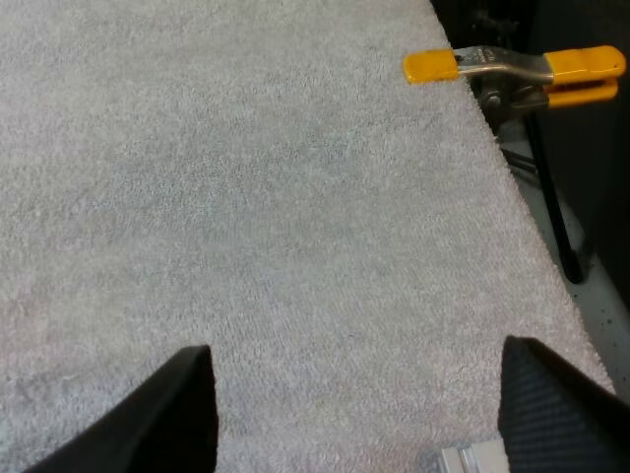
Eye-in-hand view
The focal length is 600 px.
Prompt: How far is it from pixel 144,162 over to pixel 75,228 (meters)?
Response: 0.053 meters.

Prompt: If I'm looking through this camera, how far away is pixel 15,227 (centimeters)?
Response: 32.4 centimeters.

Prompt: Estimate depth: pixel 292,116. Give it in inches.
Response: 13.9 inches.

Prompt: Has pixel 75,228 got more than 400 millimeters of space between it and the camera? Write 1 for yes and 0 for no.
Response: 0

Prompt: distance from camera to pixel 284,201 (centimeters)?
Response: 31.8 centimeters.

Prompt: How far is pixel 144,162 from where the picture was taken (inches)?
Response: 13.4 inches.

